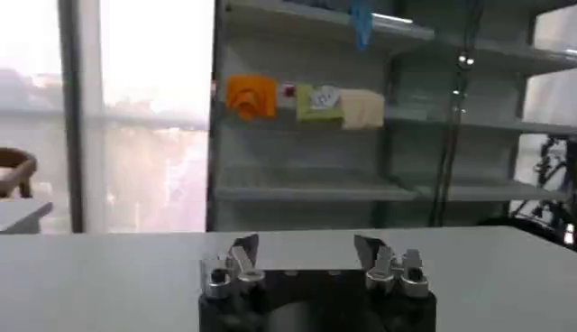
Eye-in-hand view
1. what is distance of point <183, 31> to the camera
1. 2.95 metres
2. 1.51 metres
2
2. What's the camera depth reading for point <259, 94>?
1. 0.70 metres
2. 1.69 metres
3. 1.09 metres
3
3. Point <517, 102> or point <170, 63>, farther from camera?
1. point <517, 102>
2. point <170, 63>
1
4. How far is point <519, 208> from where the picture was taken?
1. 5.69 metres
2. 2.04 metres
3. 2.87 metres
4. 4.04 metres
2
